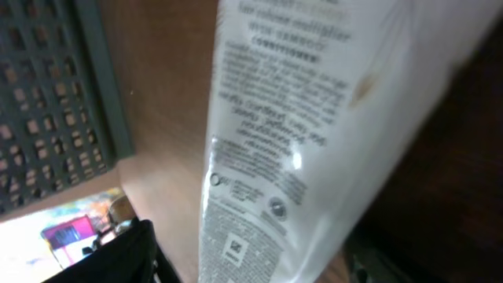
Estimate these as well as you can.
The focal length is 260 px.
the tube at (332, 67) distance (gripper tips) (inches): 2.6
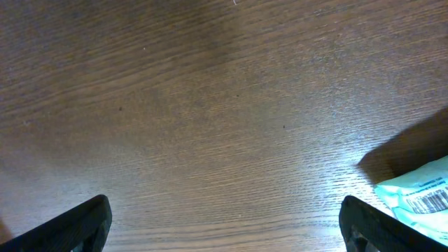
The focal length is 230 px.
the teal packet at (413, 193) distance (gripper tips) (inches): 5.8
